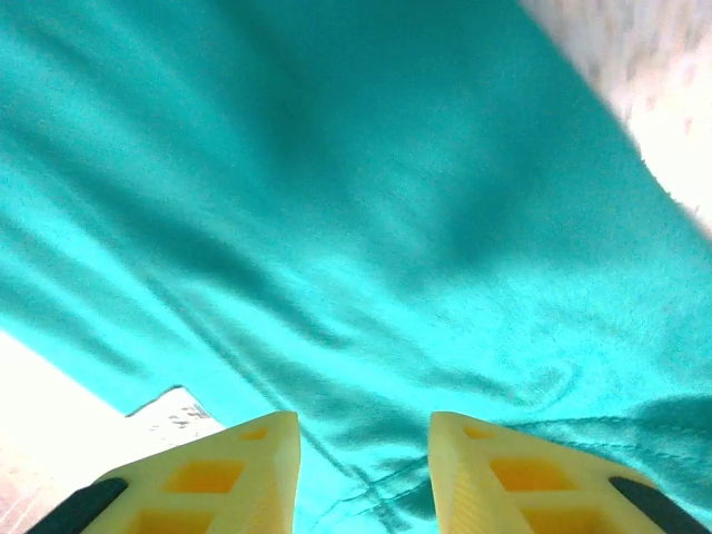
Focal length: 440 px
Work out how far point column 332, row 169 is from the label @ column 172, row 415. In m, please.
Roughly 0.150 m.
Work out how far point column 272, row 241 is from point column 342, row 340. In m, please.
Roughly 0.041 m.
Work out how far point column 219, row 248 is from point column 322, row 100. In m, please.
Roughly 0.053 m.
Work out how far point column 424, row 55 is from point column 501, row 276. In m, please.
Roughly 0.056 m.
